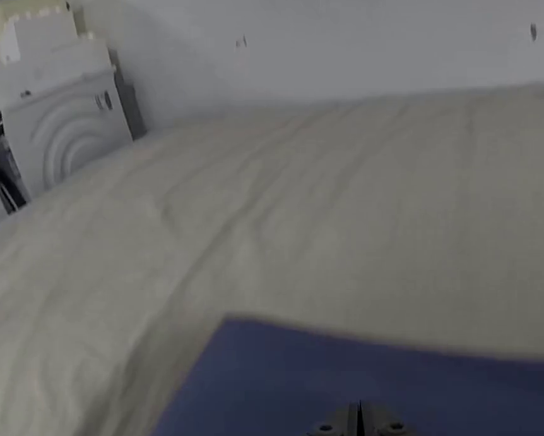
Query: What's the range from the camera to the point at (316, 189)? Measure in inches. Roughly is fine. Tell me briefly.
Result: The depth is 17 in.
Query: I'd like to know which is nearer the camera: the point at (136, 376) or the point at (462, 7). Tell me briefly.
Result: I'd say the point at (136, 376).
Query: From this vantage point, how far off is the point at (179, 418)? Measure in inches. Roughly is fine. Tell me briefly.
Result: Somewhere near 7 in.
